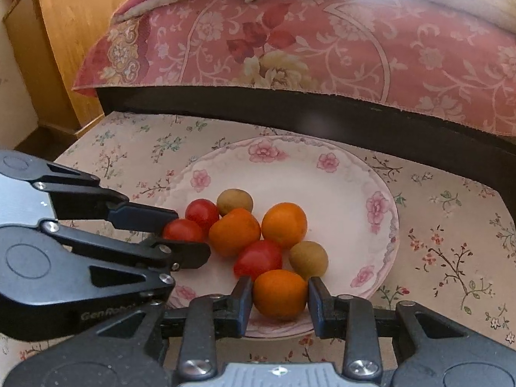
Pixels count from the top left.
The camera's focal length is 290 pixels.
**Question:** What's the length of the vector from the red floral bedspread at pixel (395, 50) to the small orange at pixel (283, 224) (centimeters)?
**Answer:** About 19.1 centimeters

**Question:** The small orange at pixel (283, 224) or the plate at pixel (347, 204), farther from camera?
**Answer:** The plate

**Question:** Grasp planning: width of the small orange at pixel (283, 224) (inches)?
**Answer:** About 1.2 inches

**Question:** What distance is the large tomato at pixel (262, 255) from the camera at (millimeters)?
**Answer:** About 176 millimeters

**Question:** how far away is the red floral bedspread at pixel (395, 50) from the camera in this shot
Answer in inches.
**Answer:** About 8.4 inches

